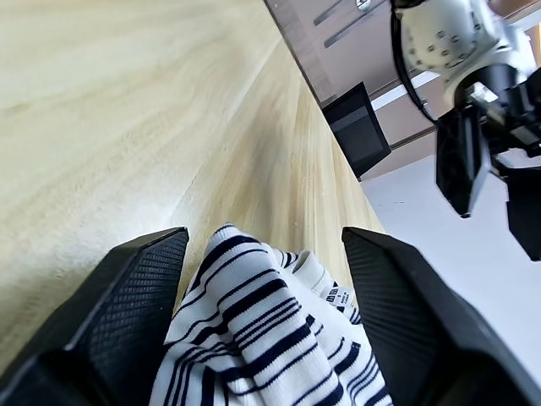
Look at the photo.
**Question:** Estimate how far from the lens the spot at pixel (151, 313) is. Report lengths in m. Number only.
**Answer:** 0.075

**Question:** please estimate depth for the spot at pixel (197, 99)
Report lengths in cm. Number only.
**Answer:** 18.6

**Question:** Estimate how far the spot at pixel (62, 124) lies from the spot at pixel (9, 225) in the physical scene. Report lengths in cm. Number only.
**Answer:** 4.5

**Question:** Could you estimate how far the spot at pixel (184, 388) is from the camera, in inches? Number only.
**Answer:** 3.1

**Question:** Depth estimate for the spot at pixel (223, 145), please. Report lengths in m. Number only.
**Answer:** 0.192

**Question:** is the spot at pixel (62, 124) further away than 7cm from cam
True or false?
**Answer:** true

